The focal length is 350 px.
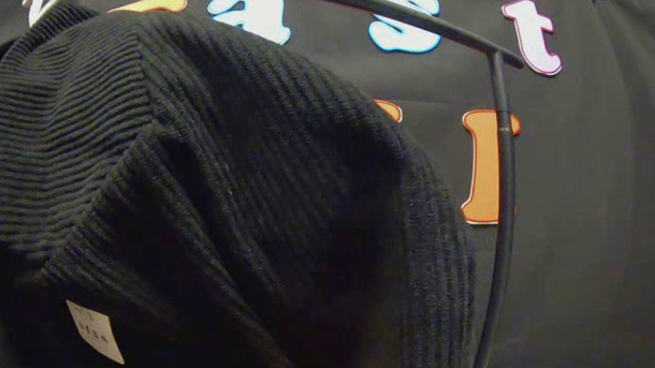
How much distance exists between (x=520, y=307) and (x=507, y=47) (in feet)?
2.807

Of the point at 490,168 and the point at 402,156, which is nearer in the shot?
the point at 402,156

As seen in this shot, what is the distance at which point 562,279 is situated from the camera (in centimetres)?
82.4

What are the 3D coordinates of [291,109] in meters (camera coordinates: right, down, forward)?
(-0.012, -0.029, 0.115)

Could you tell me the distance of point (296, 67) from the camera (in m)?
0.115

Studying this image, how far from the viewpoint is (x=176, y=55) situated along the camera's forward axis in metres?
0.111

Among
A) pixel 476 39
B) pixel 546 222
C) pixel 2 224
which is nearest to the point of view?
pixel 2 224

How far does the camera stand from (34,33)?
0.113m

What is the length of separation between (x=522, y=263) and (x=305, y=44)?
0.891 metres

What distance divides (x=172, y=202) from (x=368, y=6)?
9.73 inches

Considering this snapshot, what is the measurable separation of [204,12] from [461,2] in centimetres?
77.0

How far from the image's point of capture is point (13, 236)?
85mm

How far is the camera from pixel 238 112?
114 millimetres

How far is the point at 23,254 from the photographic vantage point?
0.086 meters

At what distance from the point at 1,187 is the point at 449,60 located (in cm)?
97.5

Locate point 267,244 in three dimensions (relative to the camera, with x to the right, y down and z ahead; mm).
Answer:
(-21, 24, 120)

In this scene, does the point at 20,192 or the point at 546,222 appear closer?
the point at 20,192

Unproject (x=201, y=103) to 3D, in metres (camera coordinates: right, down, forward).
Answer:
(-0.043, -0.033, 0.111)

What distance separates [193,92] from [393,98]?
31.13 inches

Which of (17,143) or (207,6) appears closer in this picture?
(17,143)

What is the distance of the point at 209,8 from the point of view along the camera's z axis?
0.846 metres

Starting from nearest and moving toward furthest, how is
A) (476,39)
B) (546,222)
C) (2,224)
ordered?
(2,224) < (476,39) < (546,222)

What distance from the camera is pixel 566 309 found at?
0.815 meters
